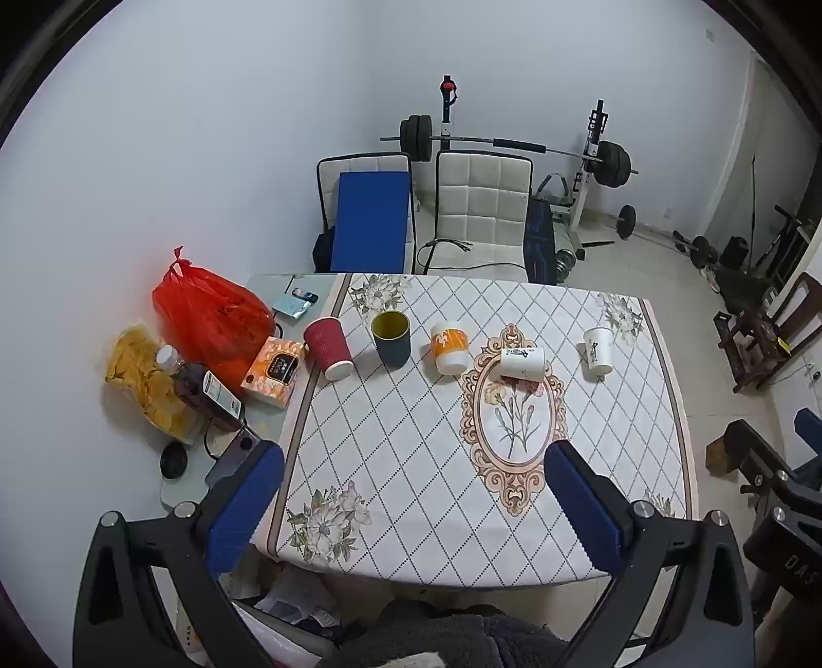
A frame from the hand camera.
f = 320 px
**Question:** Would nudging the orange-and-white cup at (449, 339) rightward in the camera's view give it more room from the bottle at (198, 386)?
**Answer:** yes

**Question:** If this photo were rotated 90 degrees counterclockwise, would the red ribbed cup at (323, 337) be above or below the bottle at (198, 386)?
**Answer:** above

